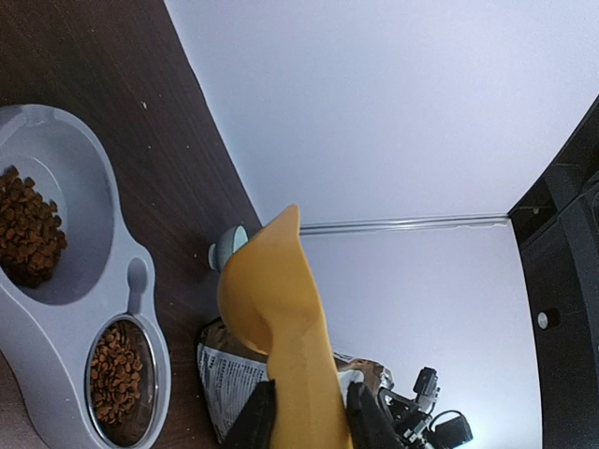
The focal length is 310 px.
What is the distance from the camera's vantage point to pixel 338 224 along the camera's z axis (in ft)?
3.669

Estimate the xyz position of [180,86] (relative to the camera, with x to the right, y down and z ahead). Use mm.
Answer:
(-207, -237, 443)

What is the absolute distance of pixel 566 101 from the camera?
0.571m

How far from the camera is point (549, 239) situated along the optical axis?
2.504m

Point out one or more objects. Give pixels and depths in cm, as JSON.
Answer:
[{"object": "scoop", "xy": [273, 299], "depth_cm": 11.9}, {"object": "bowl", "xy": [138, 277], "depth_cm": 25.9}]

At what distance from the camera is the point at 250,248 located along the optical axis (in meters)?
0.137

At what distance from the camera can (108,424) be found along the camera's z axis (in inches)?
7.93

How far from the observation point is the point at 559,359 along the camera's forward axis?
6.872 feet

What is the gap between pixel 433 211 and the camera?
42.23 inches

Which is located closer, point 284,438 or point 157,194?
point 284,438

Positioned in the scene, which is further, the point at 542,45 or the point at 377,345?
the point at 377,345

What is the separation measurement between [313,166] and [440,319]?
64.6 centimetres

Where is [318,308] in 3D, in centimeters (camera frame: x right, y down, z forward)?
(0.4, 2.8, 11.5)

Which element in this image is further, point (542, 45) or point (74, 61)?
point (542, 45)

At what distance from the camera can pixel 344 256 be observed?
1.090 metres

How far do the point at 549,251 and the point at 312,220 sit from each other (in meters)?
2.782

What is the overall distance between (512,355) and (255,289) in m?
1.112

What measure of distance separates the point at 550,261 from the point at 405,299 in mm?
2533
